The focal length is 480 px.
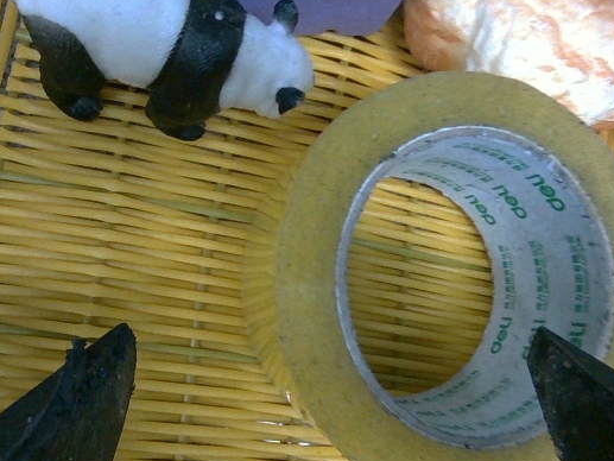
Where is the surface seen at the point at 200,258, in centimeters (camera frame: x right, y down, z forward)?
(-3.4, 0.9, 14.9)

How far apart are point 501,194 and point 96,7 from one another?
0.125 meters

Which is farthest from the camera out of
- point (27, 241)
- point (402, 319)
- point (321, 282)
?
point (402, 319)

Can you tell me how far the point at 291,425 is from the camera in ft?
0.486

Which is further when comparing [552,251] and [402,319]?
[402,319]

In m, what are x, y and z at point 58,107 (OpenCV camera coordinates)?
(-0.074, -0.037, 0.140)

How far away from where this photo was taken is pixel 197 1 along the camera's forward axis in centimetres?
11.6

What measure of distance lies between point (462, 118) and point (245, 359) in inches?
3.72

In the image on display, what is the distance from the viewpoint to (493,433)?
118 millimetres

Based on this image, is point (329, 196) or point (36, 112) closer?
point (329, 196)

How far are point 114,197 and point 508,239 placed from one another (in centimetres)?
12.9

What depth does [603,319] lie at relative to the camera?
0.131m

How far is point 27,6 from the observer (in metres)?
0.112

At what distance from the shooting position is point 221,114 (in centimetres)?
15.7

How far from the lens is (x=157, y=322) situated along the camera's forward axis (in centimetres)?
14.3

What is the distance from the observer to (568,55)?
0.138 m

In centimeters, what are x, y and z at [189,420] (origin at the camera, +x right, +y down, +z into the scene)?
(-3.6, 5.8, 14.1)

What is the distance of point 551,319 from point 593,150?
1.99 inches

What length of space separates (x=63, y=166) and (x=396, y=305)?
0.118m

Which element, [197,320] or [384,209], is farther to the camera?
[384,209]

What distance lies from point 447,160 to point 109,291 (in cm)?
10.9

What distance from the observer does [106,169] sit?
0.143m

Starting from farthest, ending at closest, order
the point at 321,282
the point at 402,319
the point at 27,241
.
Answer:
the point at 402,319 > the point at 27,241 > the point at 321,282
